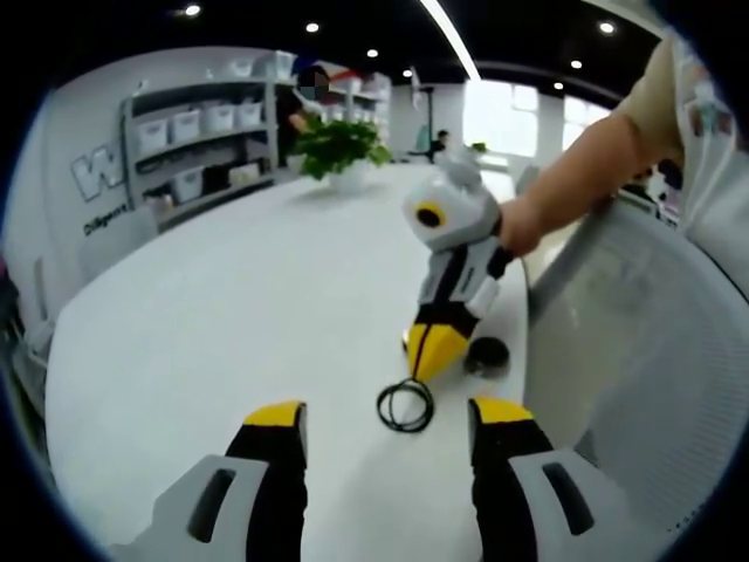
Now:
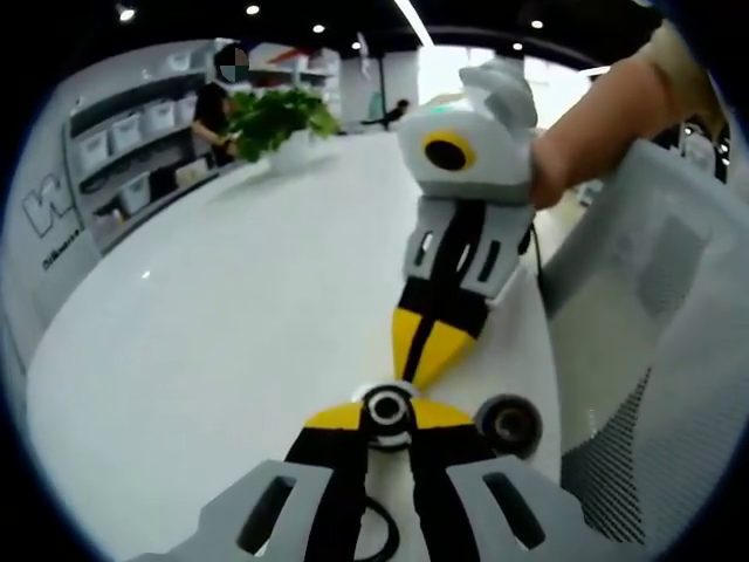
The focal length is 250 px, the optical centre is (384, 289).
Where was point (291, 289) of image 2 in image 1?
[360, 279]
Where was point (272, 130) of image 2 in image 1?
[337, 155]
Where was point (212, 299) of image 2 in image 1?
[297, 278]
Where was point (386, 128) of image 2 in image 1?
[431, 159]
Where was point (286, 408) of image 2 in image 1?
[357, 340]
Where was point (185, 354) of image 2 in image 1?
[276, 308]
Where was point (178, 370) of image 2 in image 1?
[270, 317]
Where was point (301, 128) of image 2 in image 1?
[361, 157]
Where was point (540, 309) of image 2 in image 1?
[522, 311]
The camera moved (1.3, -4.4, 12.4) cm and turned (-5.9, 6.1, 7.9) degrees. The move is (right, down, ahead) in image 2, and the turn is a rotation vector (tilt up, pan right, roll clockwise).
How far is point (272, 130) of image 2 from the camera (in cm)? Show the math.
Same point in image 1: (337, 155)
Lens distortion: too large to triangulate
Depth ≈ 52.6 cm
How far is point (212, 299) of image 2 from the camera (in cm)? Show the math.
Same point in image 1: (297, 278)
Lens distortion: too large to triangulate
Depth ≈ 23.2 cm
